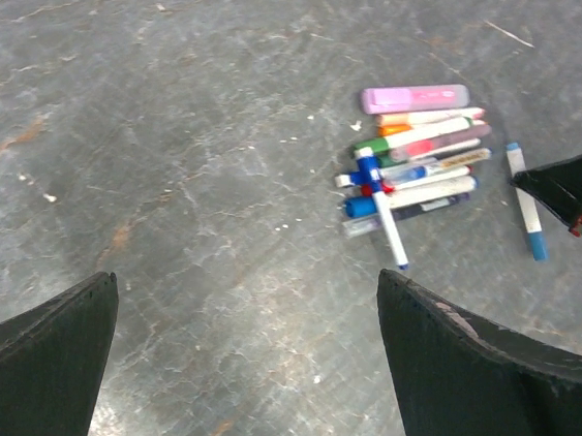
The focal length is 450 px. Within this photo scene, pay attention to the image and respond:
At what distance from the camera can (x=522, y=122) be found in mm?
501

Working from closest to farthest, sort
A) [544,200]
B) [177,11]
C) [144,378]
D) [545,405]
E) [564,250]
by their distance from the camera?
[545,405]
[144,378]
[177,11]
[544,200]
[564,250]

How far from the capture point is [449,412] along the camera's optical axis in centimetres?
9.8

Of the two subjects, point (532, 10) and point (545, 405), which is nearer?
point (545, 405)

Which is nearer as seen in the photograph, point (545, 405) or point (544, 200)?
point (545, 405)

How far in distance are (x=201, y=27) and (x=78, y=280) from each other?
0.23 m

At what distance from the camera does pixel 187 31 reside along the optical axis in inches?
14.32

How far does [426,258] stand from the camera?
433 millimetres

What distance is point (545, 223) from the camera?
0.50 m

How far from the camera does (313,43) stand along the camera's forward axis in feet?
1.34

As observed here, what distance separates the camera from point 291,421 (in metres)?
0.36

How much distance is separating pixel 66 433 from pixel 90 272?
232 mm

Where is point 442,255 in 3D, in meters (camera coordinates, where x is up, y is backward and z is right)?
(-0.036, -0.442, 0.144)

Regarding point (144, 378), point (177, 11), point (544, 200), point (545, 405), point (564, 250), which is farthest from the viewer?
point (564, 250)

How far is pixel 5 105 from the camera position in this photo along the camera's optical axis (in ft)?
1.00

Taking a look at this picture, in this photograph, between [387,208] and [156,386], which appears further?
[387,208]

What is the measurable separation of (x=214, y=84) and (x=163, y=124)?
0.185 feet

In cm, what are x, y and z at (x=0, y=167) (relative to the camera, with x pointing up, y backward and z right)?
(3.6, -29.8, -20.6)

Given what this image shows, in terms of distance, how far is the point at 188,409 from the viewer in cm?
33.3

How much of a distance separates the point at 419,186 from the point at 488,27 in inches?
8.29

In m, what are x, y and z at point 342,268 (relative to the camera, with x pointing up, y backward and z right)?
(-0.044, -0.397, 0.044)

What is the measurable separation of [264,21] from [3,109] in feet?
0.73

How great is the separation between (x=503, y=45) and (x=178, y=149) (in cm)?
37.7
